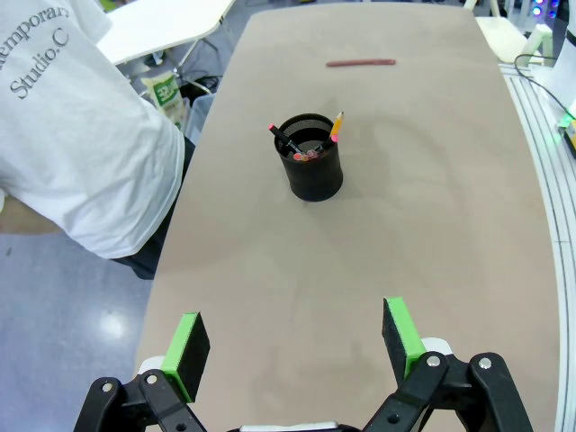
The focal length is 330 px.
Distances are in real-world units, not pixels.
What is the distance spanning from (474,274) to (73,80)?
27.21 inches

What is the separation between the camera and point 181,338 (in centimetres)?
12.4

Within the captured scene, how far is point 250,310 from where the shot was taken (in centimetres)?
43.0

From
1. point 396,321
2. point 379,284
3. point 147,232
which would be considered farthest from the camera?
point 147,232

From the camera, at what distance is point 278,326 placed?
1.353ft

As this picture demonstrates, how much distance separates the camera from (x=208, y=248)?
485 millimetres

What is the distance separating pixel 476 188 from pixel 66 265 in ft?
7.33

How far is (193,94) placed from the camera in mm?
2028

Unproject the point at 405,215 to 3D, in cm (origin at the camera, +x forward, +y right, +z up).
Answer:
(44.1, 16.2, 1.0)

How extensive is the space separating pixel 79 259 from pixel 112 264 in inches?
12.41

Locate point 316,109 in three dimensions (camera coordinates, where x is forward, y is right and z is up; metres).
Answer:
(0.563, 0.047, 0.205)

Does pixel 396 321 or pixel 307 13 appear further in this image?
pixel 307 13

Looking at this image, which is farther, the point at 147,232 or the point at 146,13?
the point at 146,13

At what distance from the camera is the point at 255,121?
0.58 metres

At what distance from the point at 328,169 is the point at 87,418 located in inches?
15.56

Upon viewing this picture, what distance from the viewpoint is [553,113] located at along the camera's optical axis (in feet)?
1.96

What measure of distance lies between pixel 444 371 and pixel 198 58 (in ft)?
9.15

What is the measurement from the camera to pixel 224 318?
432 mm

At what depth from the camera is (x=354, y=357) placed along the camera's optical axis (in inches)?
14.73

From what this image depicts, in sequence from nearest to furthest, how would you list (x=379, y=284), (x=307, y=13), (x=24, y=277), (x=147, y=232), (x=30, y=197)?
(x=379, y=284), (x=30, y=197), (x=147, y=232), (x=307, y=13), (x=24, y=277)

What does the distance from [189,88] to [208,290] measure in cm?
195.1

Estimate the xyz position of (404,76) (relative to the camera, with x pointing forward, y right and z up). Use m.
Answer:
(0.558, 0.220, 0.282)

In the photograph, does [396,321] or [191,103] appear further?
[191,103]
